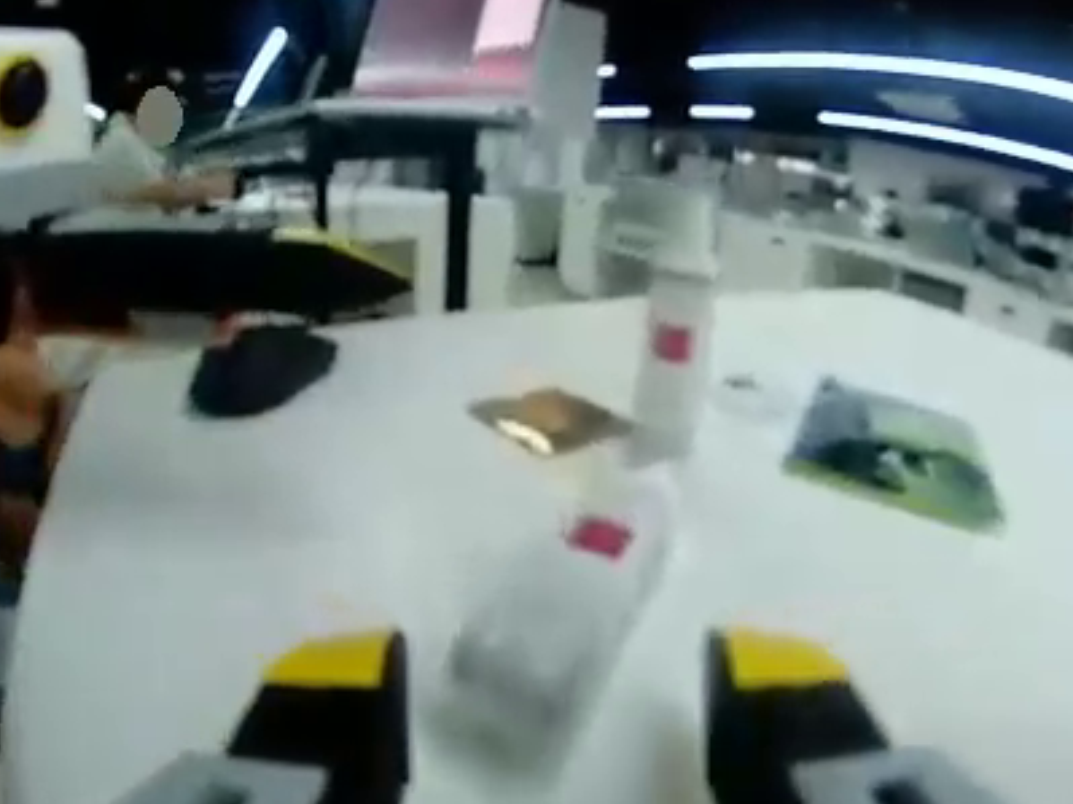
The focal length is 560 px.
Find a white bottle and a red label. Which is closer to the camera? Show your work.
White bottle: at (681, 294), depth ~ 22.9 cm
Red label: at (603, 536), depth ~ 14.4 cm
Comparison: 14.4 < 22.9
Closer: red label
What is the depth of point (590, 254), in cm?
363.2
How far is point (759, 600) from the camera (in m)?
0.164
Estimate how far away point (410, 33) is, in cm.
60.7
